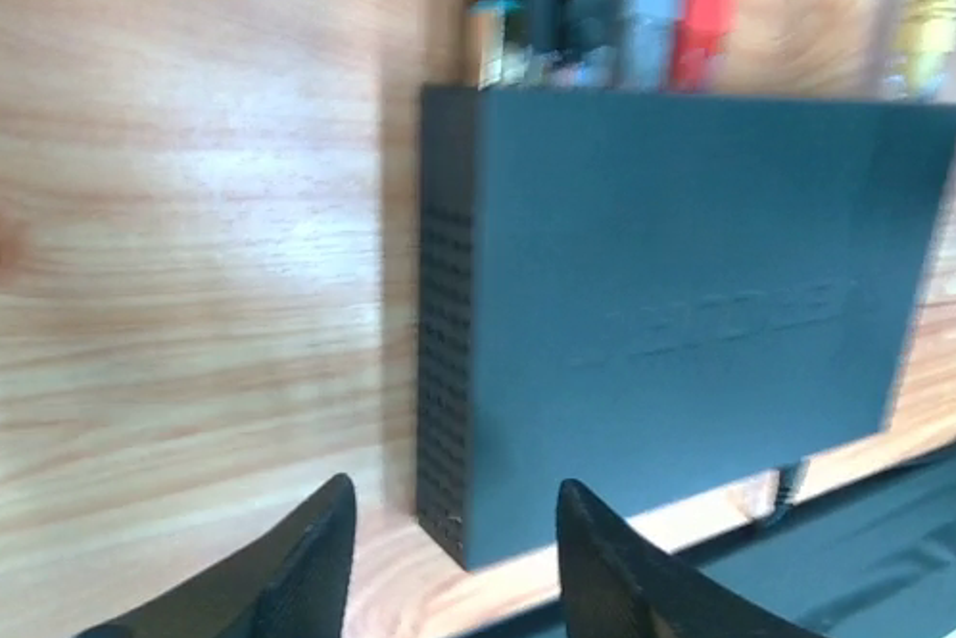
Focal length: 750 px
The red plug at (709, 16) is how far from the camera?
about 15.3cm
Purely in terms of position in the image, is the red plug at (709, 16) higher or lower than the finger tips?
higher
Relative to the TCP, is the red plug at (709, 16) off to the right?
yes
